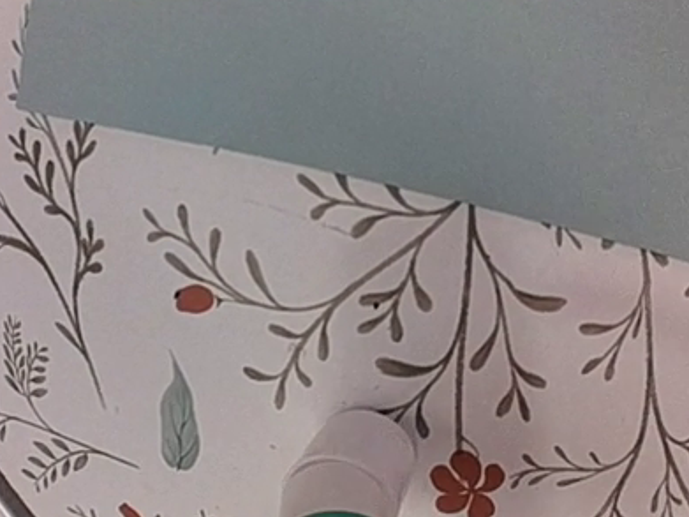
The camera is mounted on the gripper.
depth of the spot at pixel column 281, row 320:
5.4 in
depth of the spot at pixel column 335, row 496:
3.9 in
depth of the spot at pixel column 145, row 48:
5.2 in
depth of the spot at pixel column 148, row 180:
5.5 in
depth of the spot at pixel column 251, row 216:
5.3 in
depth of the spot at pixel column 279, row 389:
5.4 in
